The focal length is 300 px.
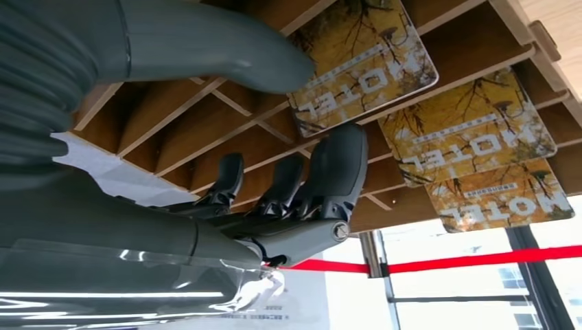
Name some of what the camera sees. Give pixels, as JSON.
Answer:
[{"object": "card", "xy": [362, 65]}]

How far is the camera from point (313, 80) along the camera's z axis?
10.0cm

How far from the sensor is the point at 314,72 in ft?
0.325
